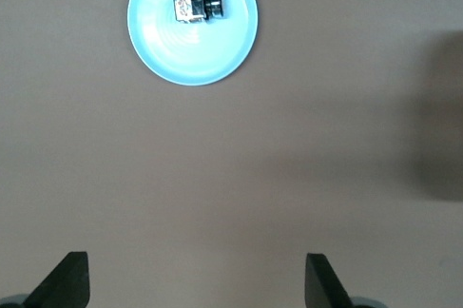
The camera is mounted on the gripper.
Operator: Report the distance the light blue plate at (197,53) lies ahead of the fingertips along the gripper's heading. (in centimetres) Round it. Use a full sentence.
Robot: The forward offset of the light blue plate from the gripper's fingertips along the approach axis is 39 centimetres.
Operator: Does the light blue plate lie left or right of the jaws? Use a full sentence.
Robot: The light blue plate is positioned to the gripper's left.
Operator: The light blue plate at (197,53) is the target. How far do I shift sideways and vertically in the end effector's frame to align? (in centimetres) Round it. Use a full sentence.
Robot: It's 2 centimetres left and 15 centimetres up in the gripper's frame.
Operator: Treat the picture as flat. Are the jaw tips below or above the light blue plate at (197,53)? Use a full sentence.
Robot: The jaw tips appear below the light blue plate at (197,53) in the picture.
